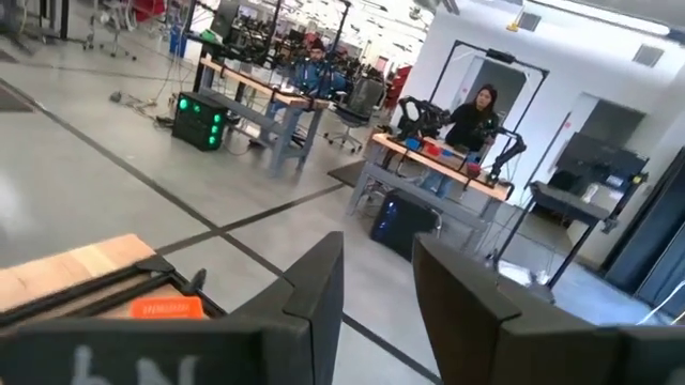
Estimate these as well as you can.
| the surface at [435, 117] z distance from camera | 10.6 ft |
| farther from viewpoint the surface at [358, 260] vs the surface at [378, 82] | the surface at [378, 82] |
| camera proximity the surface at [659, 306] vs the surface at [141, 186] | the surface at [141, 186] |
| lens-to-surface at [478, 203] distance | 10.4 ft |
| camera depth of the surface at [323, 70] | 11.2 ft |
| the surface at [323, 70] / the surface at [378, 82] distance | 4.6 ft |
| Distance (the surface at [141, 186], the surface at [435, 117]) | 8.3 ft |
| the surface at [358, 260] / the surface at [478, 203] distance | 4.4 ft |
